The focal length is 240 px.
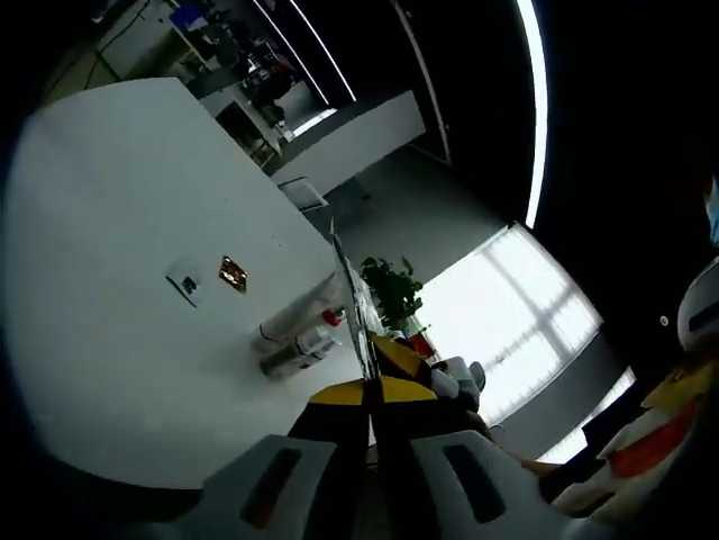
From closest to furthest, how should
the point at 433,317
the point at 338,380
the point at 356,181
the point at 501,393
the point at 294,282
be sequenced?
the point at 338,380, the point at 294,282, the point at 501,393, the point at 433,317, the point at 356,181

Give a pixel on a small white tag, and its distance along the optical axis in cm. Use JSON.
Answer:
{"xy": [185, 284], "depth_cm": 26.9}

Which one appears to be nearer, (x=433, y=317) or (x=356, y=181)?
(x=433, y=317)

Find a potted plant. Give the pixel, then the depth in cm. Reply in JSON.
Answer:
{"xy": [393, 290], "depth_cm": 109.2}

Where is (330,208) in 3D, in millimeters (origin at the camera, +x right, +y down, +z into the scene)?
(-571, -1005, 3834)

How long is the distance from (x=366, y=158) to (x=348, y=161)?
0.851 ft

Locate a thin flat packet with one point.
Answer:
(351, 303)

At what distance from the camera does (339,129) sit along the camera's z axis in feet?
8.32

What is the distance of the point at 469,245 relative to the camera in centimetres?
273.0

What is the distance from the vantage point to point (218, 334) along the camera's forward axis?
0.28 meters

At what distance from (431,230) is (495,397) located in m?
2.17

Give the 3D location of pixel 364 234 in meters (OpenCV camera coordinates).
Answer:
(-0.011, -0.492, 3.347)

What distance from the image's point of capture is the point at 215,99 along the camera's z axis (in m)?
1.38

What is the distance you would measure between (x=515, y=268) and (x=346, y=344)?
248.2cm

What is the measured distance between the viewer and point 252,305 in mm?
405

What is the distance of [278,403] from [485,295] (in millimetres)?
2577

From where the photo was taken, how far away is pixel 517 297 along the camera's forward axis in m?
2.25

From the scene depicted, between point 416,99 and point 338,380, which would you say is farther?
point 416,99

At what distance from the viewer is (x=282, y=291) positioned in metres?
0.55

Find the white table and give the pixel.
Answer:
(112, 225)

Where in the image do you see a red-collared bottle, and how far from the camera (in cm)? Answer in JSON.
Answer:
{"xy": [333, 321], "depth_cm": 36.7}

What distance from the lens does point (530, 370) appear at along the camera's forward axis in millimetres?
1837

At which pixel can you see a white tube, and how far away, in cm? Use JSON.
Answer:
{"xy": [288, 322], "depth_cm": 33.1}
